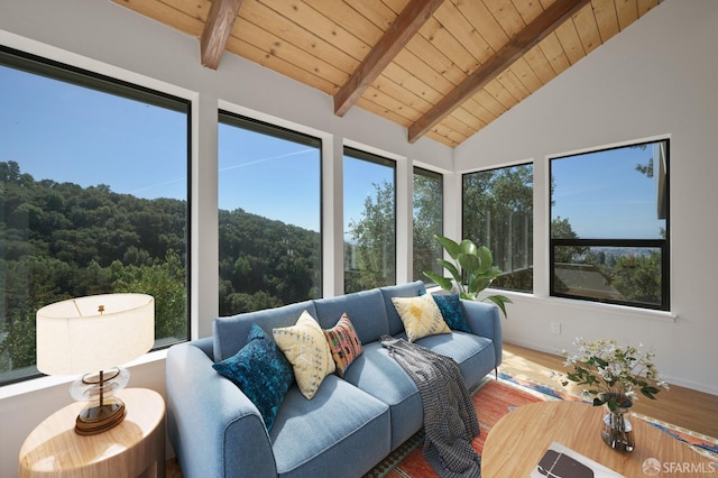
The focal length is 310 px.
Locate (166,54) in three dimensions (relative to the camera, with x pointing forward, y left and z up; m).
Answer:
(1.91, 1.20, 1.15)

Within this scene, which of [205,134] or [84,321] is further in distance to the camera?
[205,134]

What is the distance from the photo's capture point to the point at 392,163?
12.4ft

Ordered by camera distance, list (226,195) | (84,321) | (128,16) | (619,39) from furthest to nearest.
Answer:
(619,39), (226,195), (128,16), (84,321)

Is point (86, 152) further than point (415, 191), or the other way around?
point (415, 191)

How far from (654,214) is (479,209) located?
5.74ft

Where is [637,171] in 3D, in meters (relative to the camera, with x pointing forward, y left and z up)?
(3.04, -2.77, 0.67)

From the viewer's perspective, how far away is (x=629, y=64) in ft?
9.72

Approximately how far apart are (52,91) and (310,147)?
1.74 m

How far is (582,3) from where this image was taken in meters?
2.34

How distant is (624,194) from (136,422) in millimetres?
4254

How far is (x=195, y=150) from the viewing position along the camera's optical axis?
2.09 meters

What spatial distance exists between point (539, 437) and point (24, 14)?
3.17 metres

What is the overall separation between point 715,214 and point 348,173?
324 centimetres

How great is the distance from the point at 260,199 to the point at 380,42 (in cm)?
155

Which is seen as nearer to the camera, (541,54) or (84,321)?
(84,321)

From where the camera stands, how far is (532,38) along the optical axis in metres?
2.59

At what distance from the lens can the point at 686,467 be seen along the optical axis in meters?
1.18

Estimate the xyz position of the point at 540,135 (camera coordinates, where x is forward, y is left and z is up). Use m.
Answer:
(3.54, -2.09, 1.20)

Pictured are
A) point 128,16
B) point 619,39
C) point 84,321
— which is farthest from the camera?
point 619,39

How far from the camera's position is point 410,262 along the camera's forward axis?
3.71 metres

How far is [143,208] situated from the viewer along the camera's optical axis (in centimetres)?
196

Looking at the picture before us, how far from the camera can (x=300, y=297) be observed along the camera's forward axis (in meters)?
2.82
